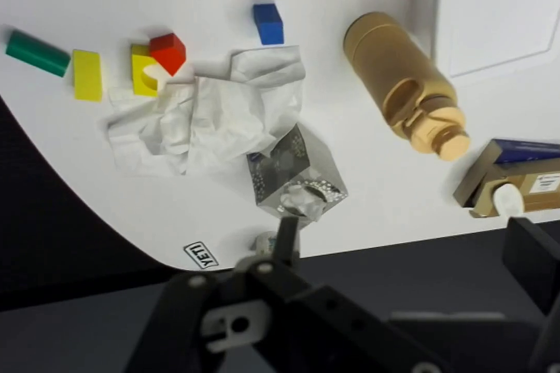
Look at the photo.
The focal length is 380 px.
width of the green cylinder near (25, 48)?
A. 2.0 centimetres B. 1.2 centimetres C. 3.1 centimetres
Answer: C
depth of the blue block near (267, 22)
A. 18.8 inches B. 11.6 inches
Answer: A
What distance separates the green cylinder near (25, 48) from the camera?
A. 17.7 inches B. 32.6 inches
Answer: A
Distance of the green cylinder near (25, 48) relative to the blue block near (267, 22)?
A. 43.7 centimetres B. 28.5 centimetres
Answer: B
